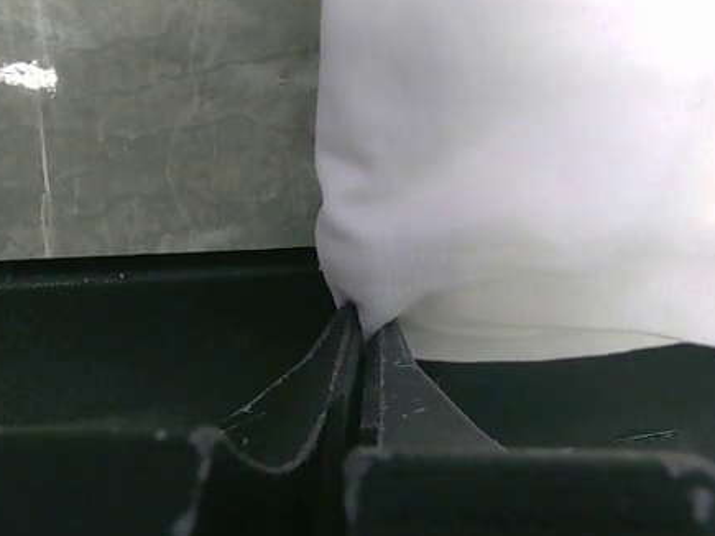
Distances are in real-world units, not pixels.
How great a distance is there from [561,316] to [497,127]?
5.2 centimetres

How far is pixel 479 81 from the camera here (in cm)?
12.9

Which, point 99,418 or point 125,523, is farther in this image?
point 99,418

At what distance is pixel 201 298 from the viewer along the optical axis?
0.140 meters

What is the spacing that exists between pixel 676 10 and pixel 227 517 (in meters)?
0.137

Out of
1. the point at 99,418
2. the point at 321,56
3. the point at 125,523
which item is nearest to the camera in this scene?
the point at 125,523

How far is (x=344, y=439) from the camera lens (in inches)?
3.15

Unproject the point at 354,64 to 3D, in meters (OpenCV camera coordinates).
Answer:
(-0.001, -0.040, 0.124)

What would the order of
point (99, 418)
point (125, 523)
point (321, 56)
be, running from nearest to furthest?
1. point (125, 523)
2. point (321, 56)
3. point (99, 418)

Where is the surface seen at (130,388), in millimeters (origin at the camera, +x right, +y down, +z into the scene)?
(-50, 26, 144)

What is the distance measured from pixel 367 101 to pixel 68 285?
70 mm

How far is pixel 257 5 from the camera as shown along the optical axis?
118 mm

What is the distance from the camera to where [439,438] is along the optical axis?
7.9 centimetres

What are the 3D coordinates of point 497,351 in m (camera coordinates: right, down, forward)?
(0.035, 0.021, 0.160)

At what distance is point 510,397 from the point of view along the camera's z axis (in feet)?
0.567

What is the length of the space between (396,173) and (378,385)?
0.052 metres

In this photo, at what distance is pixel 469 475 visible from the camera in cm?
3.3

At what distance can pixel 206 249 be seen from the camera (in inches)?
5.38

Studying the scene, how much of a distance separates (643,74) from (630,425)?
0.349ft

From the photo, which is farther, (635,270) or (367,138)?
(635,270)

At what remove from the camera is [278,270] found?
0.142 metres

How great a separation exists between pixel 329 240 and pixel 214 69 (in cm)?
4.1

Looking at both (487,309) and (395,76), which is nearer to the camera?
(395,76)
